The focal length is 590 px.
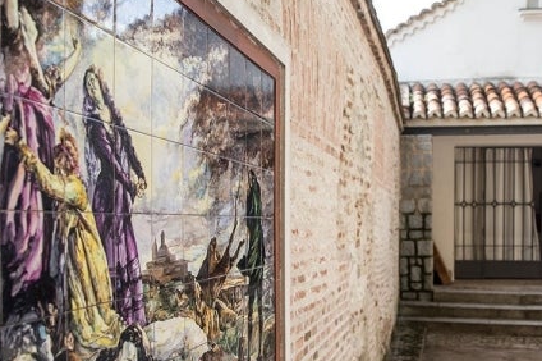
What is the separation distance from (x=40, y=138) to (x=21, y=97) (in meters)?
0.08

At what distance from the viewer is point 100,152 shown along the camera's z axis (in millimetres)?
1219

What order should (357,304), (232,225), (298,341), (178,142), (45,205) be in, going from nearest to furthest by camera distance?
(45,205), (178,142), (232,225), (298,341), (357,304)

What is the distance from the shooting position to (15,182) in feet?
3.28

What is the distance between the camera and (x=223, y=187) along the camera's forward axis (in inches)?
73.3

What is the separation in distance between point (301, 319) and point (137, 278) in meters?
1.63

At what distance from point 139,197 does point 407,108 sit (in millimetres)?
8725

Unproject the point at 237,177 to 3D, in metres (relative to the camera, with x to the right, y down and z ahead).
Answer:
(-0.11, -0.01, 1.98)

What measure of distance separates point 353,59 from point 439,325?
5401mm

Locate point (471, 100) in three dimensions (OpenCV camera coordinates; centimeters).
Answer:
(337, -135, 969)

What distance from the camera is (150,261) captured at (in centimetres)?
142

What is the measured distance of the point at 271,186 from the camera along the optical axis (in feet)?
7.71

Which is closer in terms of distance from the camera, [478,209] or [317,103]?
[317,103]

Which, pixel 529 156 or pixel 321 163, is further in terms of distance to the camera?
pixel 529 156

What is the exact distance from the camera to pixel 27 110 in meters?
1.03

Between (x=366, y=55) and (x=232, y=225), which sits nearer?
(x=232, y=225)

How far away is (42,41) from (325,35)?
8.33ft

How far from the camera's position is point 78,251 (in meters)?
1.15

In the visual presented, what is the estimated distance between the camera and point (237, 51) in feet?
6.42

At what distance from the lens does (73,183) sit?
1140 millimetres

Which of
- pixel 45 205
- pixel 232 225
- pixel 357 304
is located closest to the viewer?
pixel 45 205

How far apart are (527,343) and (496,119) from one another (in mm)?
3405

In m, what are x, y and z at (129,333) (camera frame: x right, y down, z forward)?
(-0.30, 0.33, 1.32)
